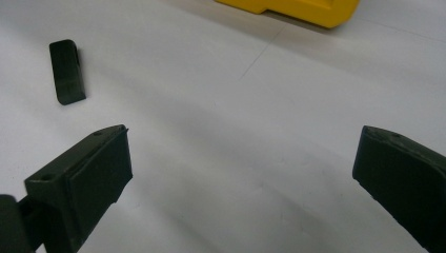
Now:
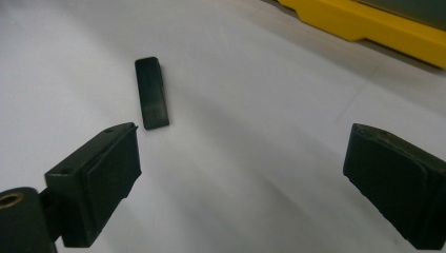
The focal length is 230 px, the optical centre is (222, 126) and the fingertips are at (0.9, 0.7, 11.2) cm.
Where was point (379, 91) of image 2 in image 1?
[279, 51]
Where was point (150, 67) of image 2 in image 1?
[65, 49]
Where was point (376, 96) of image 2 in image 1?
[276, 55]
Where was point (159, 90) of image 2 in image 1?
[74, 68]
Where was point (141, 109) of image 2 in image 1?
[55, 84]
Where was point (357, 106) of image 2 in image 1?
[260, 65]
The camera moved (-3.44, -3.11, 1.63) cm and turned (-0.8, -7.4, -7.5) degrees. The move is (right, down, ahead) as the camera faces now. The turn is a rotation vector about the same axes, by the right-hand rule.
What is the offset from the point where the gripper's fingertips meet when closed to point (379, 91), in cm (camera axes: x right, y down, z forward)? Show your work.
In image 1: (279, 51)
Lens distortion: small
Without the rotation = (279, 51) rotated by (0.8, 7.4, 7.5) degrees = (322, 54)
Shift in x = 322 - 379 = -57 px
Pixels from centre = 322 - 222 = 100 px
Depth = (focal length * move right - pixels from centre * move ahead) / shift = (230 * (-3.44) - 100 * 1.63) / (-57) = (-791.2 - 163) / (-57) = -954.2 / (-57) = 16.7 cm
Right of the camera = (x - centre x) * depth / focal length = (379 - 222) * 16.7 / 230 = 11.4 cm
Down from the camera = (y - centre y) * depth / focal length = (91 - 126) * 16.7 / 230 = -2.5 cm
Offset = (right, down, depth) - fingertips = (11.4, -2.5, 16.7) - (0.9, 0.7, 11.2) = (10.5, -3.2, 5.5) cm
Between the fingers? no
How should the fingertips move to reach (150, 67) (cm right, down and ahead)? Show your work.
In image 1: (65, 49)
Lens distortion: small
Without the rotation = (65, 49) rotated by (0.8, 7.4, 7.5) degrees = (115, 34)
Shift in x = 115 - 150 = -35 px
Pixels from centre = 115 - 222 = -107 px
Depth = (focal length * move right - pixels from centre * move ahead) / shift = (230 * (-3.44) - (-107) * 1.63) / (-35) = (-791.2 - (-174.41)) / (-35) = -616.79 / (-35) = 17.6 cm
Right of the camera = (x - centre x) * depth / focal length = (150 - 222) * 17.6 / 230 = -5.5 cm
Down from the camera = (y - centre y) * depth / focal length = (67 - 126) * 17.6 / 230 = -4.5 cm
Offset = (right, down, depth) - fingertips = (-5.5, -4.5, 17.6) - (0.9, 0.7, 11.2) = (-6.4, -5.2, 6.4) cm
Between the fingers? no
